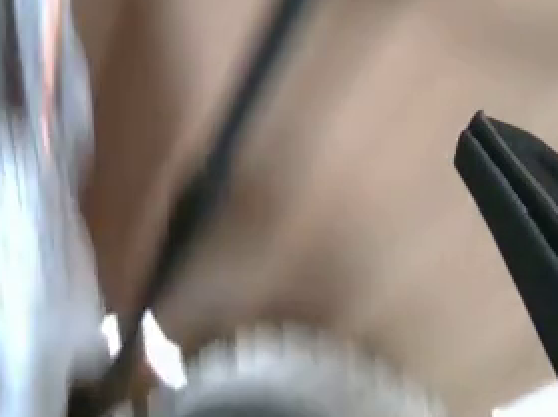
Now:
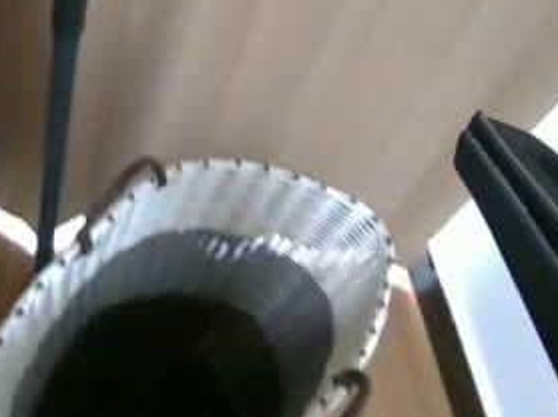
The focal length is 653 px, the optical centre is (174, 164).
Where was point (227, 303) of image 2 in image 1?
out of view
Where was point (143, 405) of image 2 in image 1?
out of view
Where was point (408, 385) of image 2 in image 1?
out of view
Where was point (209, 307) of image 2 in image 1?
out of view
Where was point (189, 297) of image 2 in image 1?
out of view
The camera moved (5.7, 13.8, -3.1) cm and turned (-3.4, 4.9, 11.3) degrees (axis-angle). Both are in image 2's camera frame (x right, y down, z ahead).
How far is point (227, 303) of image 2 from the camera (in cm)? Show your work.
In image 1: out of view, so can't triangulate
Estimated depth ≈ 105.2 cm
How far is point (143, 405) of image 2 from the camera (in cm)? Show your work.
In image 1: out of view, so can't triangulate
Estimated depth ≈ 99.3 cm
